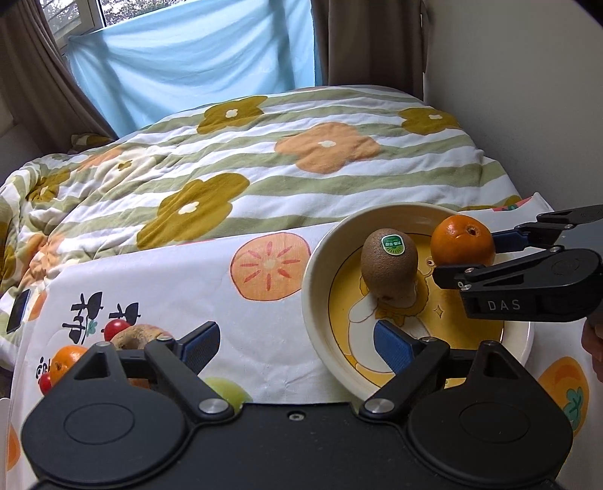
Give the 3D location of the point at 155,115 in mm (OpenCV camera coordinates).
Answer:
(-772, -799, 1244)

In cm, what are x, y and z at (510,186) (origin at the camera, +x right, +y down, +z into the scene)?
(51.6, -18.0, 51.4)

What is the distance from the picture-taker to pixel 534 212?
0.256 meters

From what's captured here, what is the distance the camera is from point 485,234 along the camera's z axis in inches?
7.21

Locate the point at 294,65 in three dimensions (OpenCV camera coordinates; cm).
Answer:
(-1.1, -100.7, 118.6)

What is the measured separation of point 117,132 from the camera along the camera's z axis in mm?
1254

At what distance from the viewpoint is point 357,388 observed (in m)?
0.160

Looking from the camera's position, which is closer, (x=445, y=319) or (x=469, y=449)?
(x=469, y=449)

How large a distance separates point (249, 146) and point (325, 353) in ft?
2.409

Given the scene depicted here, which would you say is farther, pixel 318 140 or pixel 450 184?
pixel 318 140

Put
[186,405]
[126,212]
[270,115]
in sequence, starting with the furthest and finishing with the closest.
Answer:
[270,115] > [126,212] > [186,405]

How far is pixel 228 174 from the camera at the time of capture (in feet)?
2.257

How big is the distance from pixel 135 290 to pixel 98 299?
5.9cm

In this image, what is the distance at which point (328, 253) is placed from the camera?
0.784ft

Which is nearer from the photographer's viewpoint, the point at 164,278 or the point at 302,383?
the point at 302,383

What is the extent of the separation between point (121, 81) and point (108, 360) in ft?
5.347

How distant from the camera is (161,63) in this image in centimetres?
103.7

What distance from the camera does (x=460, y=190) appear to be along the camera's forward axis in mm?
561

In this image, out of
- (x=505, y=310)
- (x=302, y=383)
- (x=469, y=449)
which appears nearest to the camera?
(x=469, y=449)

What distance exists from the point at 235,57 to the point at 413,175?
111.0cm

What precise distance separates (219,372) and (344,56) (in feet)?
4.443

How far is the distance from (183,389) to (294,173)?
643mm

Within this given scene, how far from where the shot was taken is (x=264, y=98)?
0.971 metres
